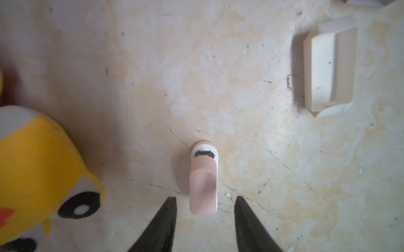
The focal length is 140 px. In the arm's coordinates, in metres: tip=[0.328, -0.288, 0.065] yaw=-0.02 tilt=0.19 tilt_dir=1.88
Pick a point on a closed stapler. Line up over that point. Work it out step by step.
Closed stapler: at (203, 181)
Where the gripper would land: (205, 185)
Error right in the image ≈ -0.001 m
Error up in the image ≈ 0.004 m
Image right, in the arm's axes = (cos(yaw), sin(yaw)) = (cos(-0.02), sin(-0.02)) = (1.000, -0.020)
Image up, in the arm's axes = (-sin(yaw), cos(yaw)) = (0.020, 1.000)
Move = error right · image right + error up · image up = -0.001 · (1.000, -0.020) + 0.004 · (0.020, 1.000) = (-0.001, 0.004) m
Target = tip + move = (0.328, -0.288) + (-0.001, 0.004) = (0.327, -0.284) m
Length of the move = √((-0.001)² + 0.004²) = 0.004 m
Lined up before the move (within 0.02 m)? 0.004 < 0.02, so yes
